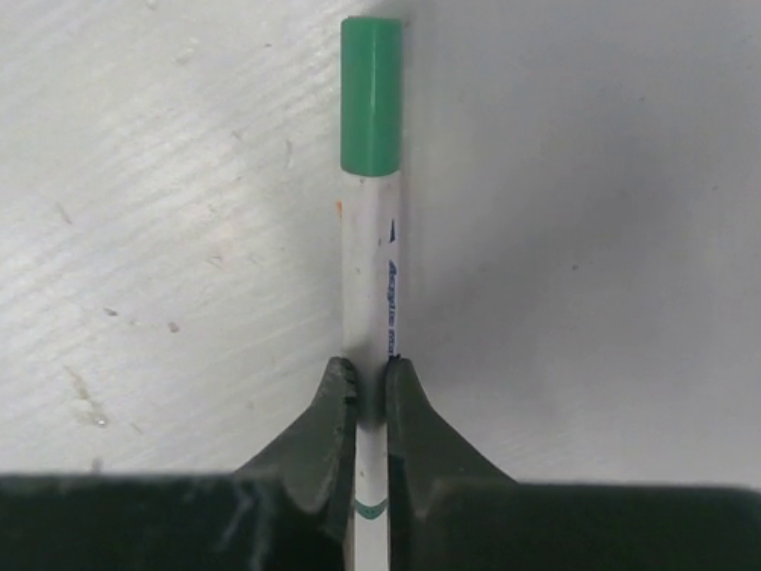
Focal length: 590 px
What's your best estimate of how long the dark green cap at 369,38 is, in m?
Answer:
approximately 0.030 m
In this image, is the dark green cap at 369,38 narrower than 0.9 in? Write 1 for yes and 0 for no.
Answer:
1
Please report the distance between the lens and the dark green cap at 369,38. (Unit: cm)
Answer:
approximately 11.5 cm
